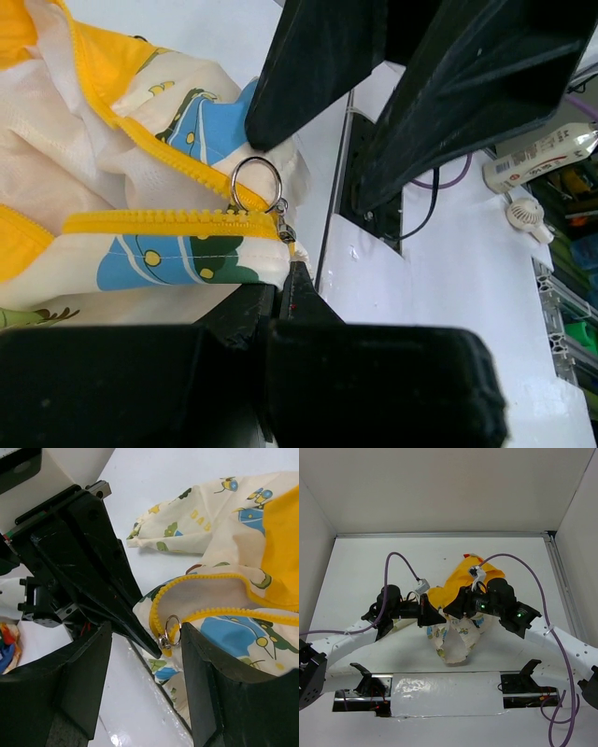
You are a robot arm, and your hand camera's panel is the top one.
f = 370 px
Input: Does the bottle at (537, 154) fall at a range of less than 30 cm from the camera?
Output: No.
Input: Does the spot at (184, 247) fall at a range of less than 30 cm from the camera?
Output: Yes.
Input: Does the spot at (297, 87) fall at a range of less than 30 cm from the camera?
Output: Yes.
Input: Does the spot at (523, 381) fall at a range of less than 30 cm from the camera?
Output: No.
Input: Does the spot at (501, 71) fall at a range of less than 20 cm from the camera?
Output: Yes.
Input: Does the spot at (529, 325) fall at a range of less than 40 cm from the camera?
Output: No.
